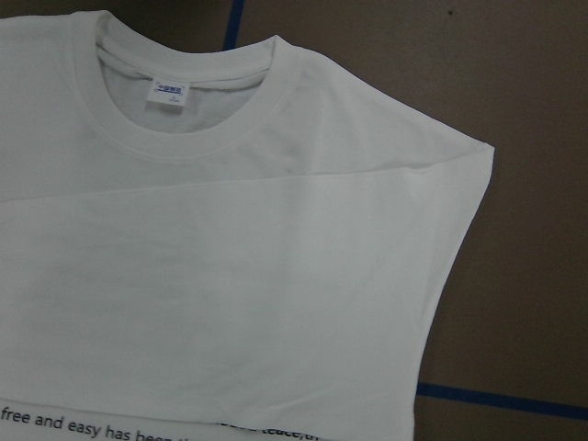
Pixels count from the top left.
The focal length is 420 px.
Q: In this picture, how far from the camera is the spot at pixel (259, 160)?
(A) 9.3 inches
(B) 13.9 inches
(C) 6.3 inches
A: (B) 13.9 inches
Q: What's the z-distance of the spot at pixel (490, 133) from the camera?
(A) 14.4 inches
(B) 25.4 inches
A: (A) 14.4 inches
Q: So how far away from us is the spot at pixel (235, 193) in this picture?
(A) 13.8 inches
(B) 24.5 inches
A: (A) 13.8 inches
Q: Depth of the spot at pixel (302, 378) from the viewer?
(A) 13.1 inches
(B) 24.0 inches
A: (A) 13.1 inches
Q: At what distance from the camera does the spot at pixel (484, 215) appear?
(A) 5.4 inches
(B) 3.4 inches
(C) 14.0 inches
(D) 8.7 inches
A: (C) 14.0 inches
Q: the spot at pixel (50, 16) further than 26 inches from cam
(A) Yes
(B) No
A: (B) No
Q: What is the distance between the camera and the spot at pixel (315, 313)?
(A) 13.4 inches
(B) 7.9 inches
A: (A) 13.4 inches
